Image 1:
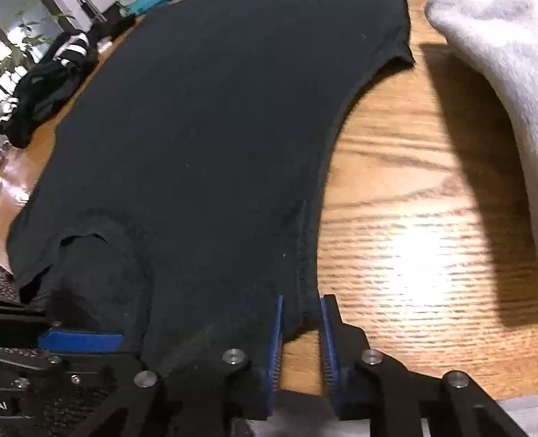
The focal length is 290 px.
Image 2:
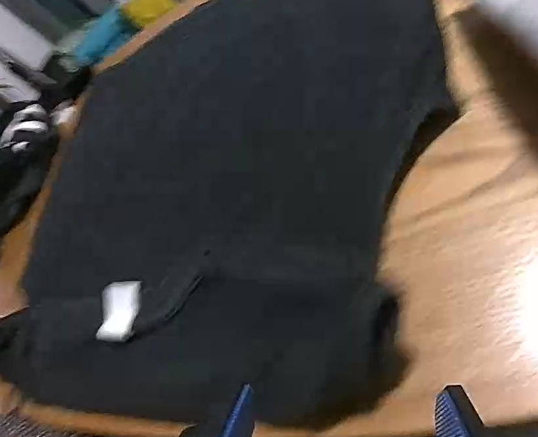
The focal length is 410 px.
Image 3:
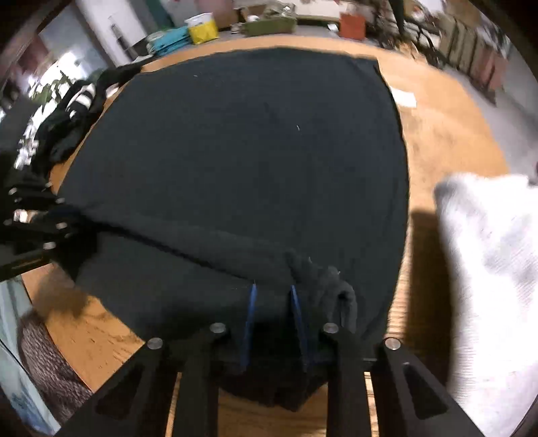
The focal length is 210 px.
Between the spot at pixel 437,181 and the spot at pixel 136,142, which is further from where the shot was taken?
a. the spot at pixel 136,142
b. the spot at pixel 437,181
a. the spot at pixel 136,142
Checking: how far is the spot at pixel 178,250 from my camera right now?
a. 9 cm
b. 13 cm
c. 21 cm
b. 13 cm
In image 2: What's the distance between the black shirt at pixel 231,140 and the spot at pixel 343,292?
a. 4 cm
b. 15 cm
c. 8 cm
b. 15 cm
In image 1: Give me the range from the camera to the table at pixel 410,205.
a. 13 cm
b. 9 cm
a. 13 cm
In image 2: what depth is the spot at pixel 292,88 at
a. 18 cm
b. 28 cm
b. 28 cm
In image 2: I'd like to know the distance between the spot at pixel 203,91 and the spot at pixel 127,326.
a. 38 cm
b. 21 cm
b. 21 cm
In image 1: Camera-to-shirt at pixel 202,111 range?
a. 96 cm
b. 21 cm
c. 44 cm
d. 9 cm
b. 21 cm
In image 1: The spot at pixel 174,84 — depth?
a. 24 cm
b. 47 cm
a. 24 cm
